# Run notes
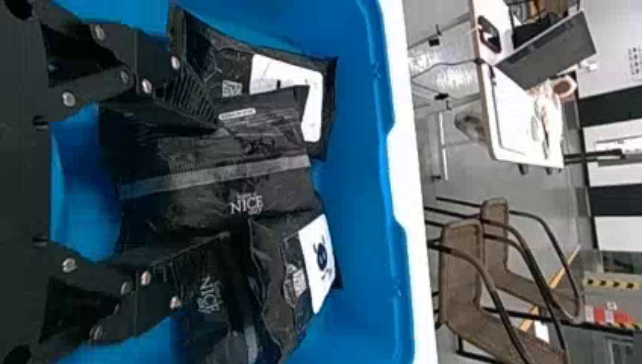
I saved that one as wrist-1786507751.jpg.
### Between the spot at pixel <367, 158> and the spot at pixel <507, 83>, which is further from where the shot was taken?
The spot at pixel <507, 83> is deeper.

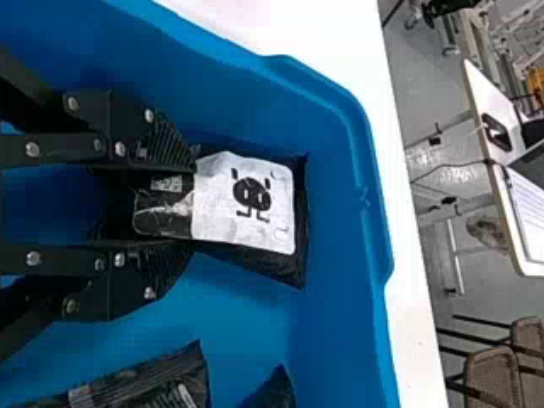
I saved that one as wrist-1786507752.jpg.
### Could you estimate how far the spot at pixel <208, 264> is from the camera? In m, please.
Depth: 0.222 metres.

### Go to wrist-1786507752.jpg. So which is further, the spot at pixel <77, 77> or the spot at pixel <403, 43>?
The spot at pixel <403, 43>, by depth.

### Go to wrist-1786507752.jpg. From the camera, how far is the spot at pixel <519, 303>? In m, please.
2.465 metres.

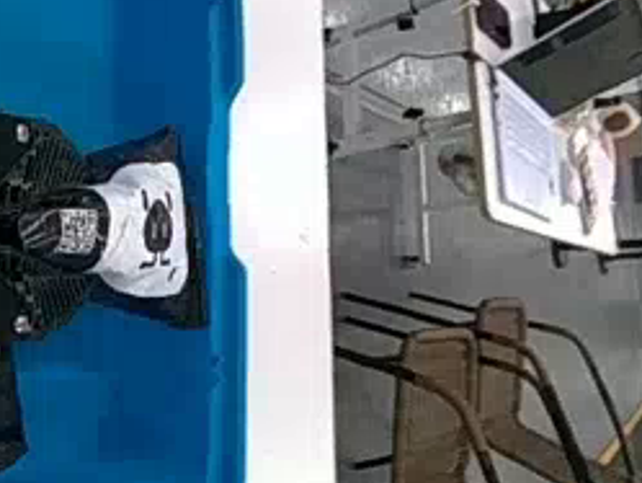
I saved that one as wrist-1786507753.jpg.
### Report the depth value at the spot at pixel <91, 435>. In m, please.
Somewhere near 0.265 metres.

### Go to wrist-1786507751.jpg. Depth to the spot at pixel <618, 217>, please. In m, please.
I'd say 6.216 metres.

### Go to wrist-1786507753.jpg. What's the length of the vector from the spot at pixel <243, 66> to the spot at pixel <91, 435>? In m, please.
roughly 0.195 metres

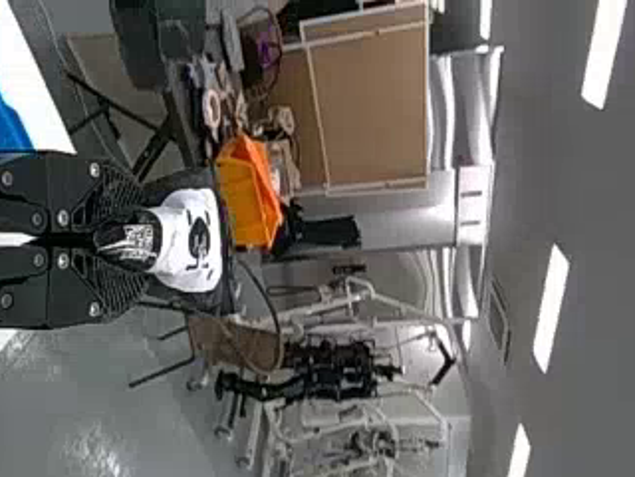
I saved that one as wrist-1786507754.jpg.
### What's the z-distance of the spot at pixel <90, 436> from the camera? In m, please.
Looks like 1.796 metres.

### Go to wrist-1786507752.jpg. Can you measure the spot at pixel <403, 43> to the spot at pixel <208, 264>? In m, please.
2.681 metres or so.

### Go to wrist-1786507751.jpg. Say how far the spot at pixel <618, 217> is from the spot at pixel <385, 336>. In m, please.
Straight line: 8.146 metres.

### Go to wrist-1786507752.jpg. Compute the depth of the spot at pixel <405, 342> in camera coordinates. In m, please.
I'd estimate 0.322 metres.

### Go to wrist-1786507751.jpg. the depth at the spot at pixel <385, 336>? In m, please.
Approximately 0.271 metres.

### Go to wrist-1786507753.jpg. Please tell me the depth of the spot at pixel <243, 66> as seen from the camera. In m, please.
That's 0.269 metres.

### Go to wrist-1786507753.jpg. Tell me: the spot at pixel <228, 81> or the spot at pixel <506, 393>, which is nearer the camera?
That would be the spot at pixel <228, 81>.

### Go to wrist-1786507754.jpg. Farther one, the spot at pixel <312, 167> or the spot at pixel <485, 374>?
The spot at pixel <485, 374> sits farther back.

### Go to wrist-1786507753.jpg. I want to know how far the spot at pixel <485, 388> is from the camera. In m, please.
Somewhere near 1.730 metres.

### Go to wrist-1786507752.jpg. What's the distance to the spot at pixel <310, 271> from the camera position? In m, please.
Maybe 0.247 metres.

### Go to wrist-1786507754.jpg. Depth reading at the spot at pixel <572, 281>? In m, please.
Depth: 3.562 metres.

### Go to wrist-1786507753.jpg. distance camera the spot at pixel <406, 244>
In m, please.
Close to 2.235 metres.

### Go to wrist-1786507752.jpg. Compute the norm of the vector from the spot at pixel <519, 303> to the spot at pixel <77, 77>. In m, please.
About 3.045 metres.

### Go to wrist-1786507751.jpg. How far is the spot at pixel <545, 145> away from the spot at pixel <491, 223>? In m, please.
That's roughly 0.412 metres.

